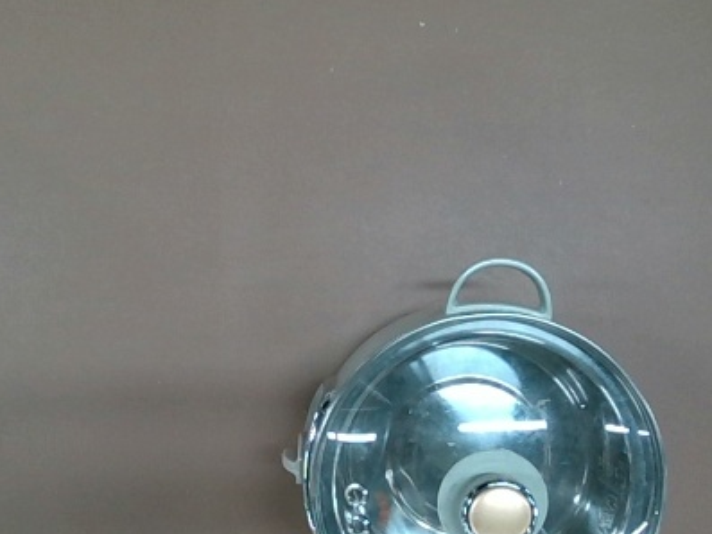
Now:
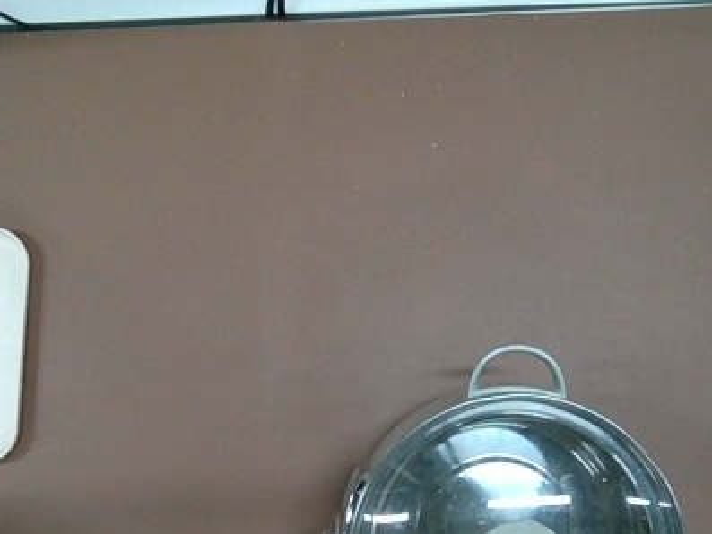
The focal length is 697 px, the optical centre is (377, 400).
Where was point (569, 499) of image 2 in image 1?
[545, 424]
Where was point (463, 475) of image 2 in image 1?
[436, 396]
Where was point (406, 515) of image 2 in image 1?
[373, 435]
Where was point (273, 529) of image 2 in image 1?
[232, 446]
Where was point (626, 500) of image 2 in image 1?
[605, 428]
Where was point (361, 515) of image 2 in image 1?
[325, 435]
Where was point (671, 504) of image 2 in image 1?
[652, 433]
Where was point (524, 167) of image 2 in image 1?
[519, 56]
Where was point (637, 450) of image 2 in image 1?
[622, 378]
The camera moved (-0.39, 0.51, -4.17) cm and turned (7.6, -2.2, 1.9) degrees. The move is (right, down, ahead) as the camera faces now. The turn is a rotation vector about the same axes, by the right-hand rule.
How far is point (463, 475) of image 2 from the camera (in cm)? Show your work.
In image 1: (436, 396)
Lens distortion: small
With the camera's turn undone = (436, 396) rotated by (-7.6, 2.2, -1.9) degrees = (465, 487)
Disparity in y = 487 - 475 = 12 px
Pixels from centre = 487 - 400 = 87 px
Depth = (focal length * move down - pixels from centre * move ahead) / disparity = (697 * 0.51 - 87 * (-4.17)) / 12 = (355.47 - (-362.79)) / 12 = 718.26 / 12 = 59.9 cm
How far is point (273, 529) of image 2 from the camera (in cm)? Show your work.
In image 1: (232, 446)
Lens distortion: small
With the camera's turn undone = (232, 446) rotated by (-7.6, 2.2, -1.9) degrees = (261, 544)
Disparity in y = 544 - 529 = 15 px
Pixels from centre = 544 - 400 = 144 px
Depth = (focal length * move down - pixels from centre * move ahead) / disparity = (697 * 0.51 - 144 * (-4.17)) / 15 = (355.47 - (-600.48)) / 15 = 955.95 / 15 = 63.7 cm
